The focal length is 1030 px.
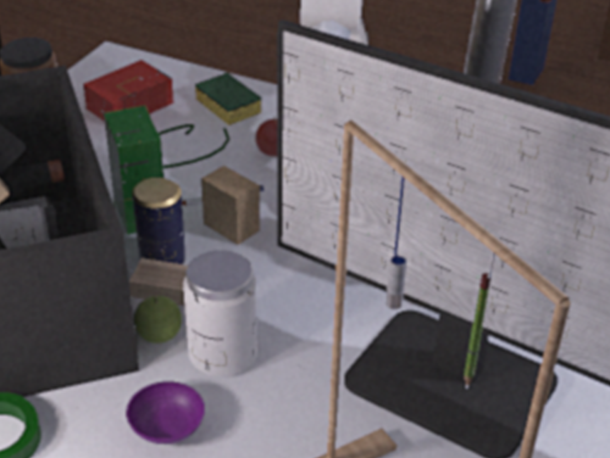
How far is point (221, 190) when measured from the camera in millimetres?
1429

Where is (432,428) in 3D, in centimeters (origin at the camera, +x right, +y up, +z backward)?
(14.6, -23.0, -119.4)

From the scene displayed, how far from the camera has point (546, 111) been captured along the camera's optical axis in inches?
38.99

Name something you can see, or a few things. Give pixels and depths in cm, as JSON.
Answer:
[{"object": "box", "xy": [231, 204], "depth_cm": 142.7}, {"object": "jar", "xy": [26, 226], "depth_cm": 132.7}]

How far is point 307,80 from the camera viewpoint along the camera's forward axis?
113.0 cm

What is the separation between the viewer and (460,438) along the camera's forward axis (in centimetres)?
118.2

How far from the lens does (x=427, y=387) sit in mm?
1243

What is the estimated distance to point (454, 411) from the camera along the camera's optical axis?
1.214m

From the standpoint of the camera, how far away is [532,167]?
103.1 centimetres

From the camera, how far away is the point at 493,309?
1.157 metres
